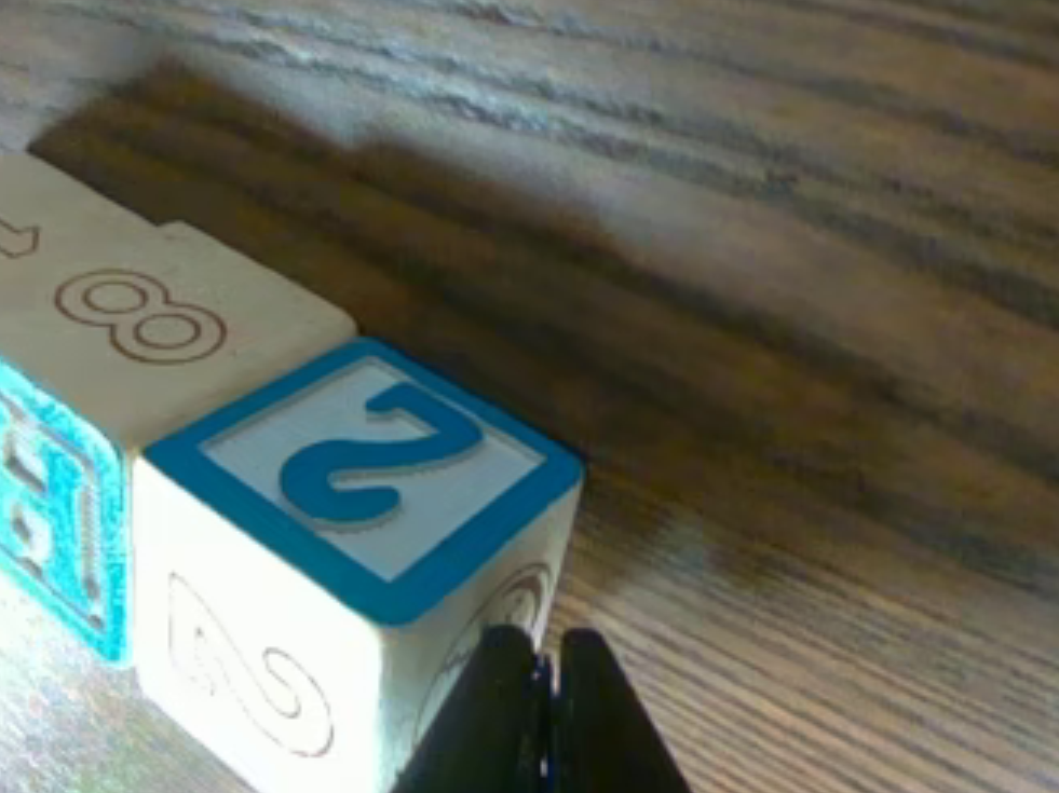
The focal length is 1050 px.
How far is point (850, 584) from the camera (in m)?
0.089
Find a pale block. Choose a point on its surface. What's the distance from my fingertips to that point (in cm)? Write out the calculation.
Where the fingertips would meet: pixel (535, 679), depth ≈ 9.5 cm
Pale block: pixel (357, 506), depth ≈ 8.8 cm
Ahead = object depth - fingertip depth = 8.8 - 9.5 = -0.7 cm
Right of the fingertips ≈ -1.5 cm
Down from the fingertips ≈ -1.7 cm
Straight-line distance = √(ahead² + right² + down²) = √((-0.7)² + (-1.5)² + (-1.7)²) = 2.4 cm
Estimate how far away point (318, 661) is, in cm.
8.3
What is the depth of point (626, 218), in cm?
9.0
